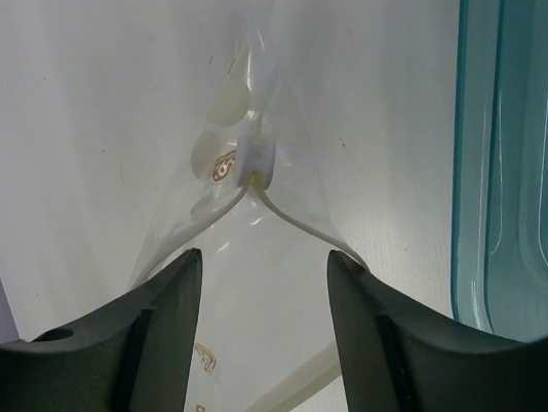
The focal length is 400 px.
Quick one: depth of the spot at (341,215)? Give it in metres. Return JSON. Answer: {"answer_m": 0.286}
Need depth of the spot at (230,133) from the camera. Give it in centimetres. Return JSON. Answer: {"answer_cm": 30.7}
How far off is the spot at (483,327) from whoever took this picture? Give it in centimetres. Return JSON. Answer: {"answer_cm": 25.6}
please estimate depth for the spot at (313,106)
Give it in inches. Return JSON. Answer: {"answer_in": 10.8}
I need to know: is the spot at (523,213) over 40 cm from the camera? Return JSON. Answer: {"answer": false}
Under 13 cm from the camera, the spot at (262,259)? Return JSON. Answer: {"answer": false}
